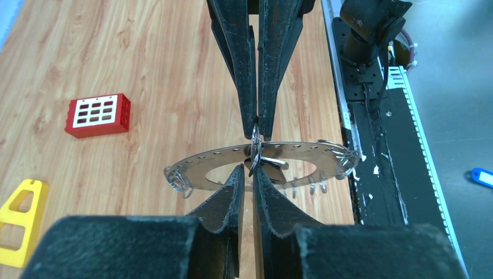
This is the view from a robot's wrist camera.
**Question:** Tallying items from right to left across the image, does the red block at [98, 117] get tallied before the yellow block at [14, 258]?
**Answer:** yes

**Question:** Passing an item from the spot of the yellow block at [14, 258] to the spot of the red block at [98, 117], which image direction does it move: right or left?
**Answer:** right

**Question:** If the image were displayed upside down on a monitor, which of the red block at [98, 117] or the yellow block at [14, 258] would a viewer see further down the screen?
**Answer:** the red block

